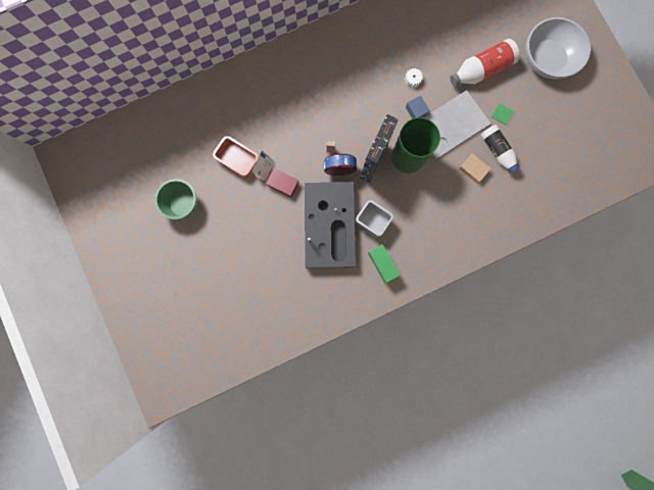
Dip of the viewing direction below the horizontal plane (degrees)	84°
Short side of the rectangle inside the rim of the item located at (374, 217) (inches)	2 inches
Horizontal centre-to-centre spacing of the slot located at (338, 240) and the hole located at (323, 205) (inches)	4 inches
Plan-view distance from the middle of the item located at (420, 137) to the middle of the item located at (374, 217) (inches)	8 inches
